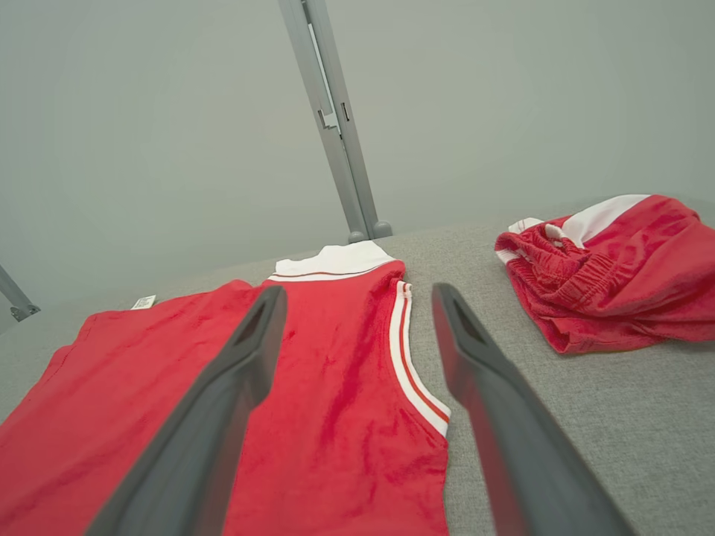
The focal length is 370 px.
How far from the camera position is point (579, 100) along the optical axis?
2.160 ft

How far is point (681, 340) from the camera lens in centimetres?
24.2

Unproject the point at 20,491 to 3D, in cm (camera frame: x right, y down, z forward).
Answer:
(-26.0, 17.4, 26.2)

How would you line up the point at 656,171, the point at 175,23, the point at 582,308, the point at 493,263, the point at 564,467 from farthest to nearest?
the point at 656,171
the point at 175,23
the point at 493,263
the point at 582,308
the point at 564,467

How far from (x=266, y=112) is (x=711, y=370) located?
70.6 centimetres

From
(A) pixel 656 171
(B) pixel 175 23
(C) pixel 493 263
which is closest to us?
(C) pixel 493 263

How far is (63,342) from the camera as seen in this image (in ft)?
1.507

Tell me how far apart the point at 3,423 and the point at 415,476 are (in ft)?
1.346

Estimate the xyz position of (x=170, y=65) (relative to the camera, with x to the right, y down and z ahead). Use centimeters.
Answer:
(-34.3, -37.4, 65.2)

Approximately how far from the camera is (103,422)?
30.4 centimetres

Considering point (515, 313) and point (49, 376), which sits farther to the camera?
point (49, 376)

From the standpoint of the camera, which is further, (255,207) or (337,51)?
(255,207)

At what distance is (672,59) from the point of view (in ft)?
2.017

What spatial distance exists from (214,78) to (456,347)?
74.2cm

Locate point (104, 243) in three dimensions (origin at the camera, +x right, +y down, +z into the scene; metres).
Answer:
(-0.614, -0.061, 0.861)

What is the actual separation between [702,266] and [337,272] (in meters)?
0.302

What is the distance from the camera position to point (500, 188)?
2.470 feet

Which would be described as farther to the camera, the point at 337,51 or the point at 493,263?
the point at 337,51

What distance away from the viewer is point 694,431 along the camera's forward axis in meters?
0.196

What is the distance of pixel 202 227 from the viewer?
2.700ft

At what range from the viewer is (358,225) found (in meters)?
0.805

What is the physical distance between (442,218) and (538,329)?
1.777 feet

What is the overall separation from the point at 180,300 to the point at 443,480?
0.369 meters
